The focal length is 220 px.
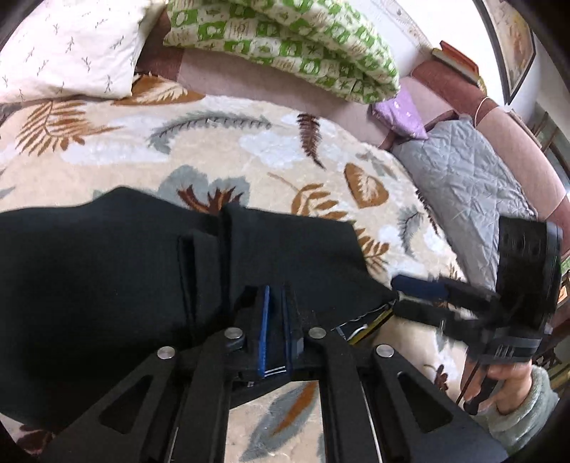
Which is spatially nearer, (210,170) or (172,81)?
(210,170)

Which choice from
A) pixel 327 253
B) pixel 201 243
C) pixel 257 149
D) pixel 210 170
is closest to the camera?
pixel 201 243

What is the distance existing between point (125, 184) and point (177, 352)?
0.159 meters

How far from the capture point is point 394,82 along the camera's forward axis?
329 millimetres

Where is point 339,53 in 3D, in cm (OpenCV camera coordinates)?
(12.1, -33.0, 28.9)

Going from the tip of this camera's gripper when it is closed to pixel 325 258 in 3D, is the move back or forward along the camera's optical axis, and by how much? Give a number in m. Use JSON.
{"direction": "forward", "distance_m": 0.028}

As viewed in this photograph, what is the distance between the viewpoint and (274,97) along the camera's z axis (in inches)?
16.22

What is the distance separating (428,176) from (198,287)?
0.702 m

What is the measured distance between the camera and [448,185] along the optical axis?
0.492 metres

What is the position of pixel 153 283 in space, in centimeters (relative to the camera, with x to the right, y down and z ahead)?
(-6.6, 2.7, 10.6)

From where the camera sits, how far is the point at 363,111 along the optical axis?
507mm

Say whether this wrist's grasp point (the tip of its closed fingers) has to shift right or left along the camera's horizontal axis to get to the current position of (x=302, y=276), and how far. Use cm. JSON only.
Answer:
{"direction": "right", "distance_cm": 1.9}

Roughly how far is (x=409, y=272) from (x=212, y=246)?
11.43 inches

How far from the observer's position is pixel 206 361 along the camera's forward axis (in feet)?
0.206

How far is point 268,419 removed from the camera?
105mm

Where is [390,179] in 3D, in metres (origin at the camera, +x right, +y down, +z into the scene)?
(0.299, -0.137, 0.494)

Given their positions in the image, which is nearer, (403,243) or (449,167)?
(403,243)

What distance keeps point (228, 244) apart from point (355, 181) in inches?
12.35

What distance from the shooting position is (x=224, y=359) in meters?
0.065

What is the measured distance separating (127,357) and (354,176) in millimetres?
416

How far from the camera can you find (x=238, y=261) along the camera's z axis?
0.130 meters

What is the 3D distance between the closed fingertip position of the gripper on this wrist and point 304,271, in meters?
0.027

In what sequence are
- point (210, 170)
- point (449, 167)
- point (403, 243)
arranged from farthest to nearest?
point (449, 167) → point (403, 243) → point (210, 170)

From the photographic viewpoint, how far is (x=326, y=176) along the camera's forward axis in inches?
12.87

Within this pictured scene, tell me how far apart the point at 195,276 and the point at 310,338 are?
0.077 meters

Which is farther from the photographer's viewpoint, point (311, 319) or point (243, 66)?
point (243, 66)

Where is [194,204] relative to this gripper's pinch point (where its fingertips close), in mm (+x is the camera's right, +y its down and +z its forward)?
(-70, -60, 53)
